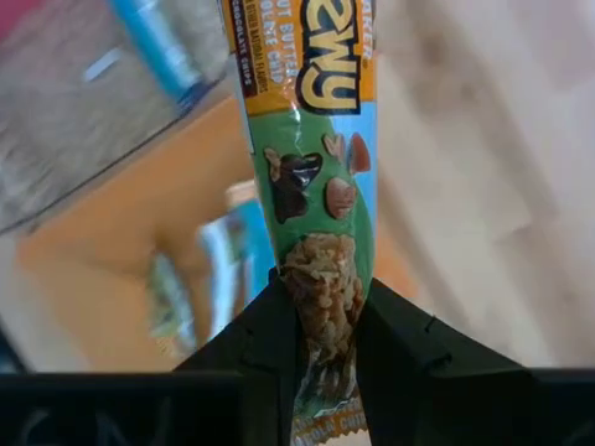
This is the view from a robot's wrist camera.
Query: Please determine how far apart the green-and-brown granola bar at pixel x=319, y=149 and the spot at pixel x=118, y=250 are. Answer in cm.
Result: 33.2 centimetres.
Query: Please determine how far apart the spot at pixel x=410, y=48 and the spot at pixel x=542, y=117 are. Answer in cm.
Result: 10.9 centimetres.
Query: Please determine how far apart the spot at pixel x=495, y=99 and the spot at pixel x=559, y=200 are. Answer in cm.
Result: 9.0 centimetres.
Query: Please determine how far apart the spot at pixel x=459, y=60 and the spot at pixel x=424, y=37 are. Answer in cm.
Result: 3.1 centimetres.
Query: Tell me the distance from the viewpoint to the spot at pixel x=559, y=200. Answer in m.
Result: 0.304 metres.
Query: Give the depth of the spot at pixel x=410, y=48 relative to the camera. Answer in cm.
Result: 30.4 centimetres.
